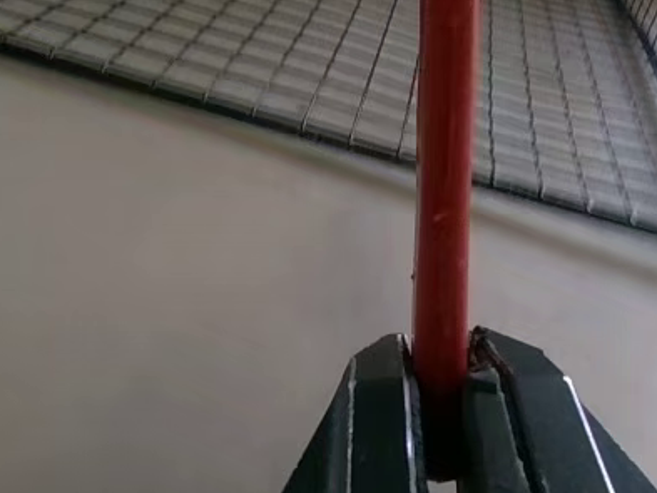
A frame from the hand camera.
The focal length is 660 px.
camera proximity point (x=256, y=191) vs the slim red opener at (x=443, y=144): the slim red opener at (x=443, y=144)
